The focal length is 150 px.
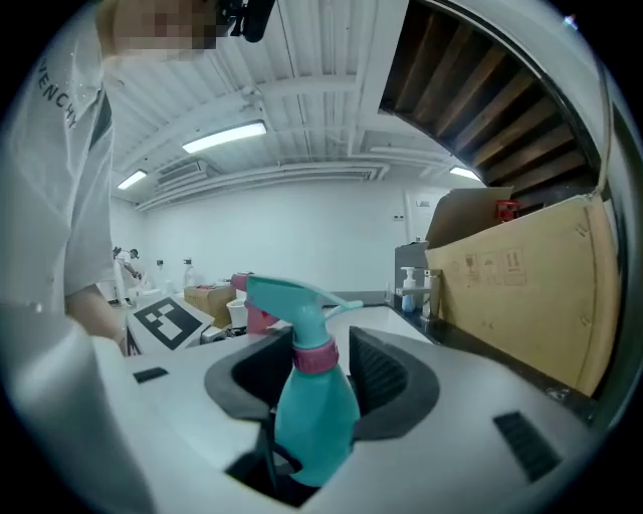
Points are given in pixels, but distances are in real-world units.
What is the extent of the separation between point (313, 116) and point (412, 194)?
210.4 cm

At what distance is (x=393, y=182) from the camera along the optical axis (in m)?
2.491

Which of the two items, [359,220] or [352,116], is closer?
[352,116]

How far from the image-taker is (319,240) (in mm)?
2526

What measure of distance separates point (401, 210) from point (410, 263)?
74.58 inches

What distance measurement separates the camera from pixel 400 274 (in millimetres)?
1154

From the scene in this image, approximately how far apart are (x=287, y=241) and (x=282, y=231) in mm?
200

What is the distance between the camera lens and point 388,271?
245.1cm

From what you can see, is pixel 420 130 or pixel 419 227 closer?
pixel 420 130

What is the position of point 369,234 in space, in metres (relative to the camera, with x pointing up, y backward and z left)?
(0.355, -2.492, -0.824)

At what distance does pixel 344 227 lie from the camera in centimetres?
251.5

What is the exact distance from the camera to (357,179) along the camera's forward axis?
8.218ft

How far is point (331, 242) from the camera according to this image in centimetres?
251.7

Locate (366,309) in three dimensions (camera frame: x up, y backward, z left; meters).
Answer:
(-0.242, -0.636, -0.202)

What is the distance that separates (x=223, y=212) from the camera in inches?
103.18

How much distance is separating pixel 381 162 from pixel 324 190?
1.068 meters

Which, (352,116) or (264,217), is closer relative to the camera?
(352,116)
